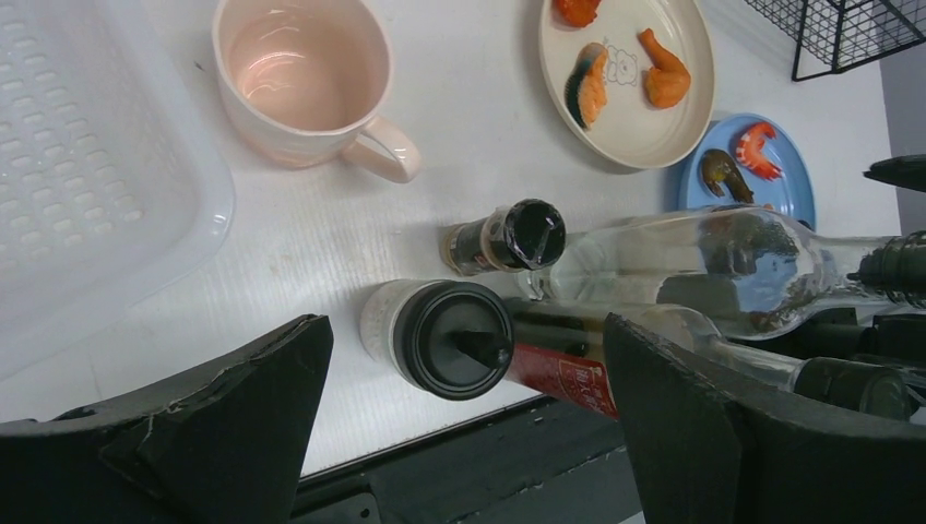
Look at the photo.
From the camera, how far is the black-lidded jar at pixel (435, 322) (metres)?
0.236 meters

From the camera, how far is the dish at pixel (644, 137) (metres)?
0.441 meters

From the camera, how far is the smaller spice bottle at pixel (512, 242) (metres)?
0.262 meters

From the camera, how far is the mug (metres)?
0.307 meters

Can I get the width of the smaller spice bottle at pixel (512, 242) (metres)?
0.036 meters

